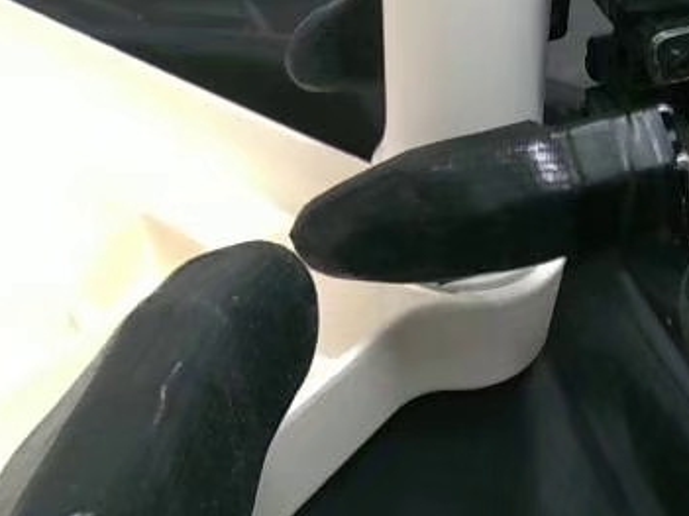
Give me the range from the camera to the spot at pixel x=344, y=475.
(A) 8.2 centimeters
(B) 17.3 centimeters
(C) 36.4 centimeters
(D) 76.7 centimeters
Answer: B
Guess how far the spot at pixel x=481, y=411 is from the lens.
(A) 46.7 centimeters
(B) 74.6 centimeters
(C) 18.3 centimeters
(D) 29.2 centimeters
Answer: C
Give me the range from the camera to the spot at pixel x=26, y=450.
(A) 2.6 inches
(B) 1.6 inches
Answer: A
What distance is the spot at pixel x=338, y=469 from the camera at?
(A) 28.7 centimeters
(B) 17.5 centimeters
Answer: B
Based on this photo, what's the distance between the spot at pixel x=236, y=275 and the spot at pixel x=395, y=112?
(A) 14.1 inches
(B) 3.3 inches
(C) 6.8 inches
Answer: B
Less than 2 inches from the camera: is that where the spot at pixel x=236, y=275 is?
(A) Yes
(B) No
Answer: B
